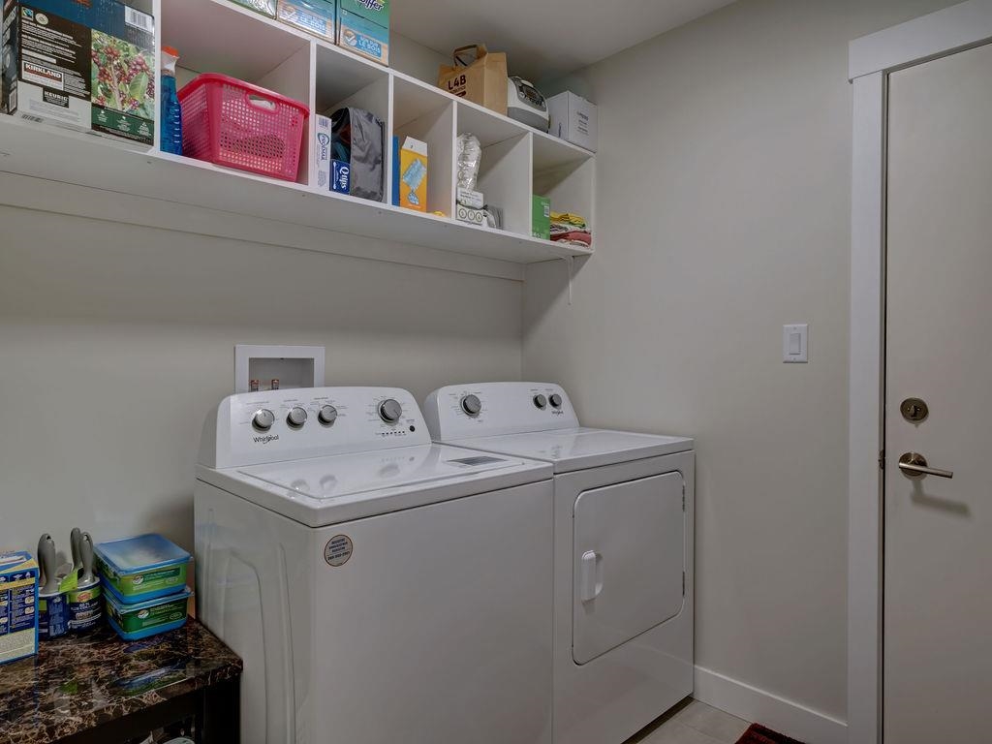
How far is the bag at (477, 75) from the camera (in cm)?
204.8
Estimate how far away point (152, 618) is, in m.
1.355
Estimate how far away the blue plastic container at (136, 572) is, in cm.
142.7
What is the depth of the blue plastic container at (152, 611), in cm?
139.2
